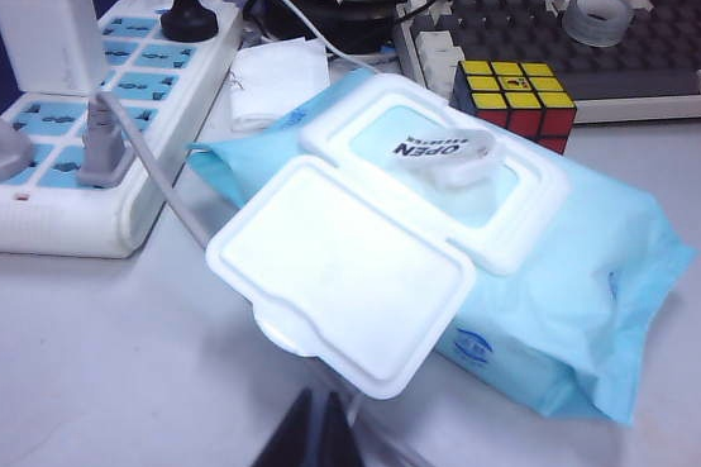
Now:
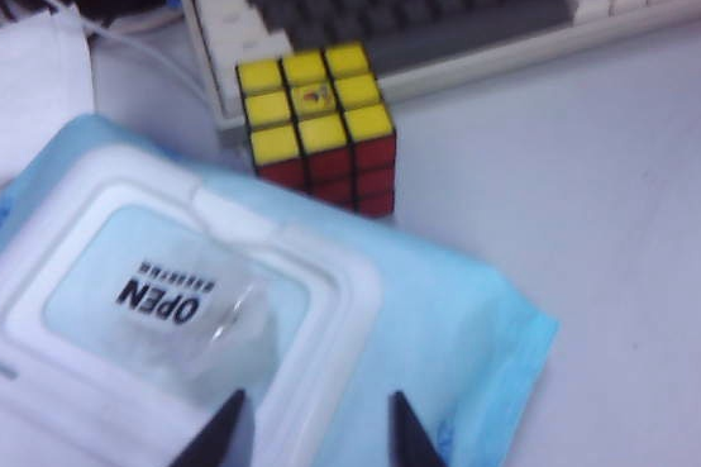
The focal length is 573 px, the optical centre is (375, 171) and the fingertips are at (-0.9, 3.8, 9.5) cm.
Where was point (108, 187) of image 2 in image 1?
[389, 93]
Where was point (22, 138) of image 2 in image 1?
[284, 101]
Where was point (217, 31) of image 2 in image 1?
[431, 54]
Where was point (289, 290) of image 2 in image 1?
[503, 171]
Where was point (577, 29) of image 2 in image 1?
out of view
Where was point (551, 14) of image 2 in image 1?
[684, 82]
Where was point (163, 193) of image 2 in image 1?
[425, 101]
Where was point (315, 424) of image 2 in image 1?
[527, 237]
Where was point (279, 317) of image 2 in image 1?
[496, 184]
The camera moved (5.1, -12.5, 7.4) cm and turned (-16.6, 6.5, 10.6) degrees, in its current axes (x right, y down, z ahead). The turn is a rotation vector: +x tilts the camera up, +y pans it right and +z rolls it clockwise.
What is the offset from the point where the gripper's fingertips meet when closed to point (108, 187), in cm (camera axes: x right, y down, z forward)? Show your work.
Same point in image 1: (389, 93)
Lens distortion: small
Without the rotation = (389, 93) rotated by (16.6, -6.5, -10.6) degrees = (290, -84)
Disparity in y = -84 − 187 = -271 px
Pixels from centre = -84 − 171 = -255 px
Depth = (focal length × move down − pixels from centre × move ahead) ÷ disparity = (573 × (-12.5) − (-255) × 7.4) ÷ (-271) = (-7162.5 − (-1887)) ÷ (-271) = -5275.5 ÷ (-271) = 19.5 cm
Right of the camera = (x − centre x) × depth ÷ focal length = (108 − 375) × 19.5 ÷ 573 = -9.1 cm
Down from the camera = (y − centre y) × depth ÷ focal length = (187 − 171) × 19.5 ÷ 573 = 0.5 cm
Offset = (right, down, depth) − fingertips = (-9.1, 0.5, 19.5) − (-0.9, 3.8, 9.5) = (-8.2, -3.3, 10.0) cm
Would closing now pinch that exact spot? no
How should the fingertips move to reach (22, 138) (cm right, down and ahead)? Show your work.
Same point in image 1: (284, 101)
Lens distortion: small
Without the rotation = (284, 101) rotated by (16.6, -6.5, -10.6) degrees = (177, -55)
Disparity in y = -55 − 138 = -193 px
Pixels from centre = -55 − 171 = -226 px
Depth = (focal length × move down − pixels from centre × move ahead) ÷ disparity = (573 × (-12.5) − (-226) × 7.4) ÷ (-193) = (-7162.5 − (-1672.4)) ÷ (-193) = -5490.1 ÷ (-193) = 28.4 cm
Right of the camera = (x − centre x) × depth ÷ focal length = (22 − 375) × 28.4 ÷ 573 = -17.5 cm
Down from the camera = (y − centre y) × depth ÷ focal length = (138 − 171) × 28.4 ÷ 573 = -1.6 cm
Offset = (right, down, depth) − fingertips = (-17.5, -1.6, 28.4) − (-0.9, 3.8, 9.5) = (-16.6, -5.4, 18.9) cm
Would closing now pinch that exact spot? no
